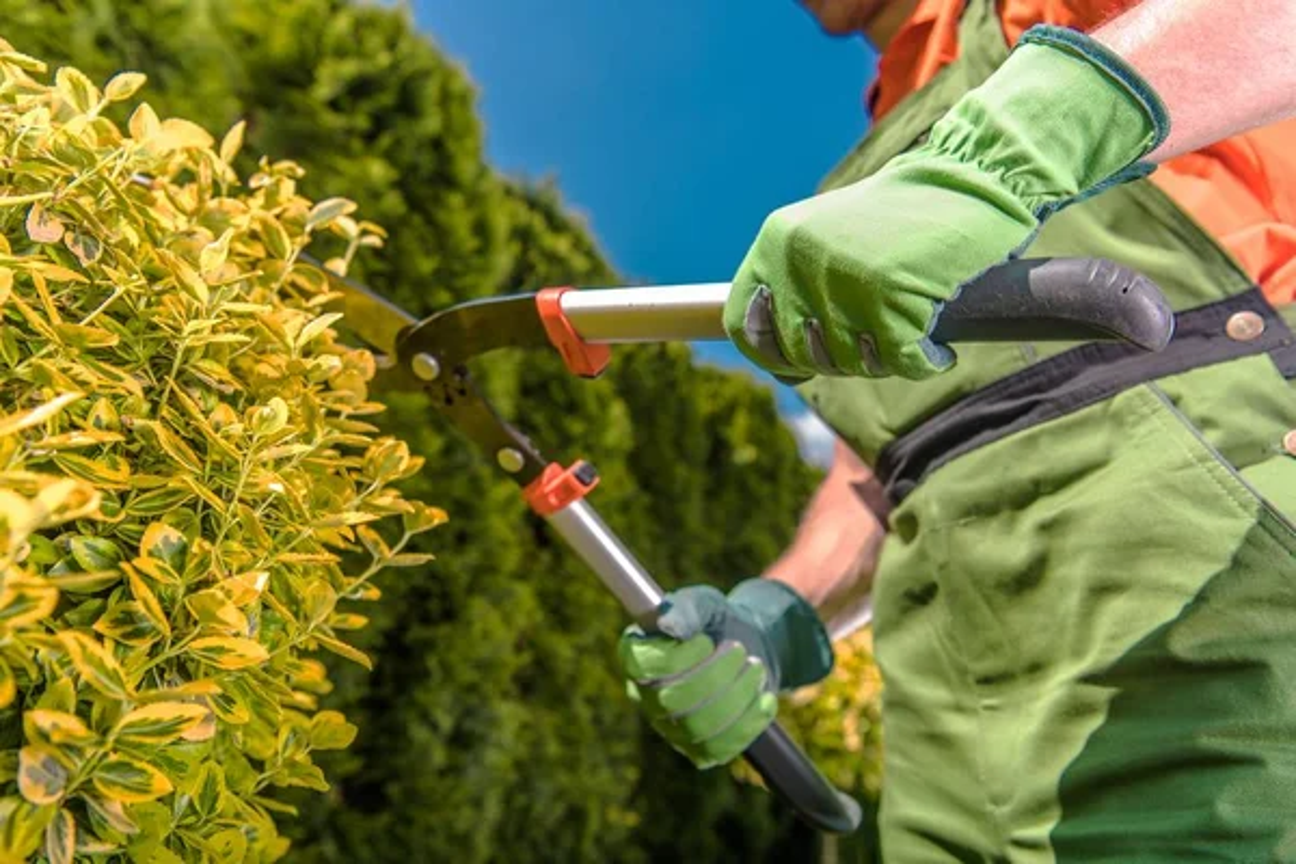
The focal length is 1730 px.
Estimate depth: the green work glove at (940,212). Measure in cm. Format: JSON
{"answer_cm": 74.8}
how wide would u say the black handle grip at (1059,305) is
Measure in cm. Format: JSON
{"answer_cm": 3.4}
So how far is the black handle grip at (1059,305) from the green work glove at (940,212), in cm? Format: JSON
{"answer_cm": 6.8}
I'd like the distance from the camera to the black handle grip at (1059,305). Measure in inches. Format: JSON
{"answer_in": 28.2}
